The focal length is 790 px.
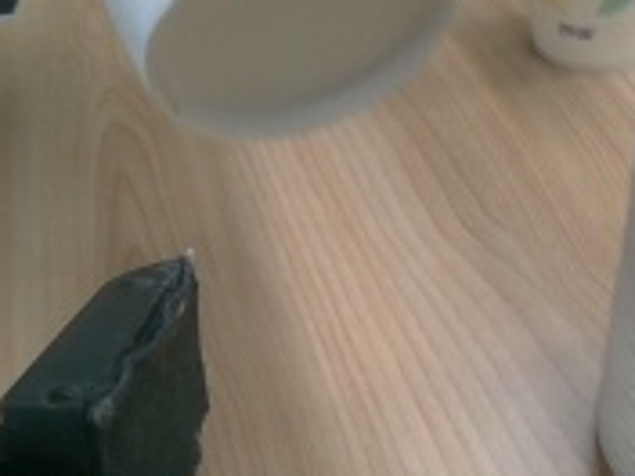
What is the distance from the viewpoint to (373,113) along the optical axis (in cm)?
33.6

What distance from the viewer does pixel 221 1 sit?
0.109m

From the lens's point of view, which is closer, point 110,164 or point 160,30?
point 160,30

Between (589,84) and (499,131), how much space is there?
4.8 cm

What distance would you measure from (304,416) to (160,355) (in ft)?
0.531

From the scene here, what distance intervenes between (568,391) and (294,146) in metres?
0.158

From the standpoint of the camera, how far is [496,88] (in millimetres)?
336

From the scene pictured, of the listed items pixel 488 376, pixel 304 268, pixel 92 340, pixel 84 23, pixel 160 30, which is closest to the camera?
pixel 92 340

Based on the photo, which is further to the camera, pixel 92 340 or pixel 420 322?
pixel 420 322

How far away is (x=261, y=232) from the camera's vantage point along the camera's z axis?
297 millimetres

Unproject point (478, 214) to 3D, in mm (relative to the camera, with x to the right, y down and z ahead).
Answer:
(59, -8, 284)

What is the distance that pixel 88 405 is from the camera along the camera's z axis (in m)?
0.067

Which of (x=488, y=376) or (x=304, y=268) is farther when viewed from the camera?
(x=304, y=268)

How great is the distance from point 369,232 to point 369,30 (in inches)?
6.41

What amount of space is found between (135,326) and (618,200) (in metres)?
0.234

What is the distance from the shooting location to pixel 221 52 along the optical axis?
119 mm

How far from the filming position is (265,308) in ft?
0.887

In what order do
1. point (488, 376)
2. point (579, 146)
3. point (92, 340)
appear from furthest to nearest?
point (579, 146), point (488, 376), point (92, 340)

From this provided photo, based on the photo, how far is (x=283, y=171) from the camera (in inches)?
12.58

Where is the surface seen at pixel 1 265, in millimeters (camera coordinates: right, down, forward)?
(-120, 11, 310)

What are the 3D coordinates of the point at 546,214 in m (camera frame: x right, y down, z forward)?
(0.083, -0.008, 0.278)

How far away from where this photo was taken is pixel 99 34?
0.427 metres

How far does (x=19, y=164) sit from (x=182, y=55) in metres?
0.264
